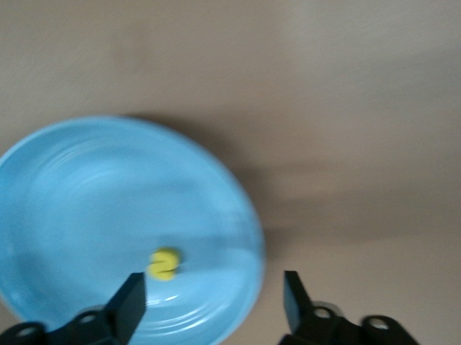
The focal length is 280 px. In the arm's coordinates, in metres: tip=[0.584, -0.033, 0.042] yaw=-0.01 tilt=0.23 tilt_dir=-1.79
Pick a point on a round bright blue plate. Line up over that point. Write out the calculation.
Round bright blue plate: pixel (86, 194)
Where the gripper would land: (221, 242)
Error right in the image ≈ -0.096 m
Error up in the image ≈ 0.037 m
Image right, in the arm's axes = (cos(yaw), sin(yaw)) = (cos(-0.01), sin(-0.01)) = (1.000, -0.010)
Image up, in the arm's axes = (-sin(yaw), cos(yaw)) = (0.010, 1.000)
Move = error right × image right + error up × image up = -0.096 × (1.000, -0.010) + 0.037 × (0.010, 1.000) = (-0.096, 0.038) m
Target = tip + move = (0.584, -0.033) + (-0.096, 0.038) = (0.488, 0.005) m
Distance to move = √((-0.096)² + 0.038²) = 0.103 m
Lined up already (within 0.02 m)? 0.103 ≥ 0.02, so no
